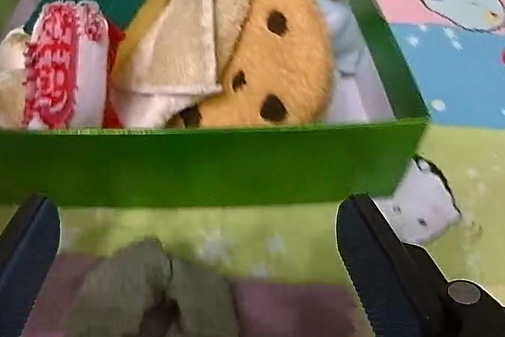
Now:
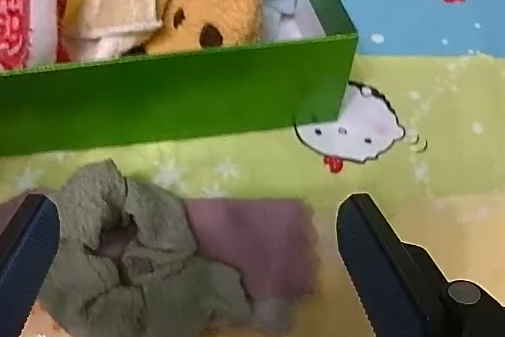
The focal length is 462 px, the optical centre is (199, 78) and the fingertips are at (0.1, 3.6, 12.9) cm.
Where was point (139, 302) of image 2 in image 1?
out of view
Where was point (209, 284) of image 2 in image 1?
out of view
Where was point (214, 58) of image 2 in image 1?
[277, 137]
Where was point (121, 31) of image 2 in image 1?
[175, 91]
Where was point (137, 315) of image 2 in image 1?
out of view
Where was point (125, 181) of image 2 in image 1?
[171, 261]
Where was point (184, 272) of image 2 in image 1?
out of view
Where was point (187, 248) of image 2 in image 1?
[229, 335]
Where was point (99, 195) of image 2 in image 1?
[143, 280]
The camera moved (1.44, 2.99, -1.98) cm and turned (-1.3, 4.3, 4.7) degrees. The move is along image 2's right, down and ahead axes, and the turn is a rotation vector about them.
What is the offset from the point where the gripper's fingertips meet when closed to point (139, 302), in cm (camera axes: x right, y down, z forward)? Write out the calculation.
In image 1: out of view, so can't triangulate
Depth ≈ 17.1 cm
Right of the camera ≈ -2.4 cm
Down from the camera ≈ 9.1 cm
Offset = (right, down, depth) − fingertips = (-2.4, 9.1, 17.1) − (0.1, 3.6, 12.9) = (-2.5, 5.5, 4.2) cm
Would the fingertips close on that exact spot? no
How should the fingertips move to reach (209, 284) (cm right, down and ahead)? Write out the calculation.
In image 1: out of view, so can't triangulate
Depth ≈ 18.3 cm
Right of the camera ≈ 0.4 cm
Down from the camera ≈ 8.8 cm
Offset = (right, down, depth) − fingertips = (0.4, 8.8, 18.3) − (0.1, 3.6, 12.9) = (0.3, 5.2, 5.4) cm
Would the fingertips close on that exact spot? no
